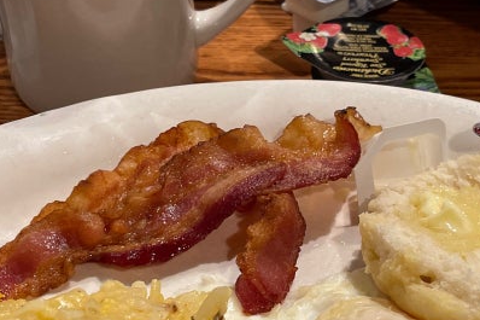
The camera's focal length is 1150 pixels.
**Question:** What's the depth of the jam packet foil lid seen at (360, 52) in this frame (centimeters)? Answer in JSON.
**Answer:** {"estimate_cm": 43.3}

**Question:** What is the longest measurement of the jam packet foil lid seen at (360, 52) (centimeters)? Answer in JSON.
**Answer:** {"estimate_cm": 5.3}

